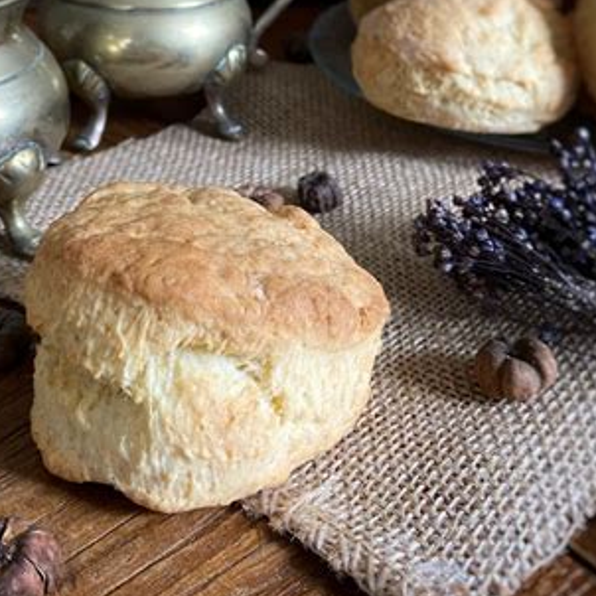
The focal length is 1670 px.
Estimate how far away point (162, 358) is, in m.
0.325
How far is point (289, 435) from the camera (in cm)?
33.1
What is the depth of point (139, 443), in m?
0.326
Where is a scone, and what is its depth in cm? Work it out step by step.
Pixel: (196, 342)
Endpoints: (38, 350), (377, 338)
Span in the image = √((377 - 38)² + (350 - 338)²) = 339 px
True span ≈ 6.7 cm
Distance from the camera = focal length × true span / span in the image = 1670 × 6.7 / 339 = 33.0 cm
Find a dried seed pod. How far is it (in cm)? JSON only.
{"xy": [14, 567], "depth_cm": 30.9}
